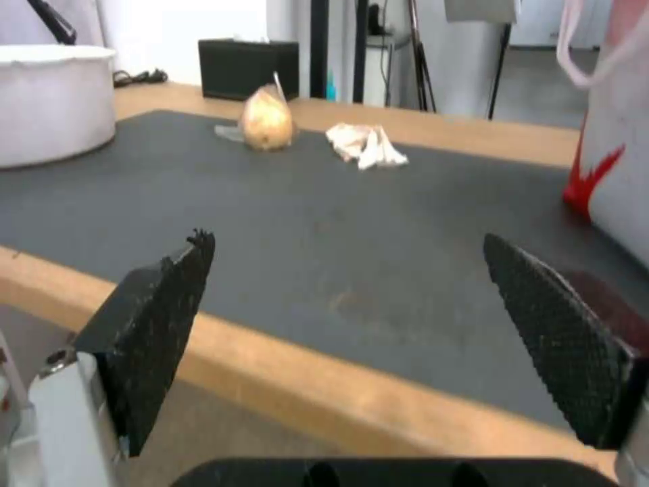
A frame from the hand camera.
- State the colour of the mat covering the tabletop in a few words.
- Dark grey
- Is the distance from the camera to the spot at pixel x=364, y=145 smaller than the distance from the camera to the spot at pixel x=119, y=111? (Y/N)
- Y
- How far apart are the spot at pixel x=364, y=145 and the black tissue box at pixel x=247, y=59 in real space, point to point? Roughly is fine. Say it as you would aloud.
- forty centimetres
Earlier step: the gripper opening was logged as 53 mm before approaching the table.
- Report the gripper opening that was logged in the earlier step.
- The gripper opening was logged as 53 mm.
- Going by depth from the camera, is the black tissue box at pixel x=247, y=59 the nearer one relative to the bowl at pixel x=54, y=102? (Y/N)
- N
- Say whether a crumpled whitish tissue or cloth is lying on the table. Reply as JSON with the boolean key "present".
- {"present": true}
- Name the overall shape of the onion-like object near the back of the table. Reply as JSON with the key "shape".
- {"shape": "round"}
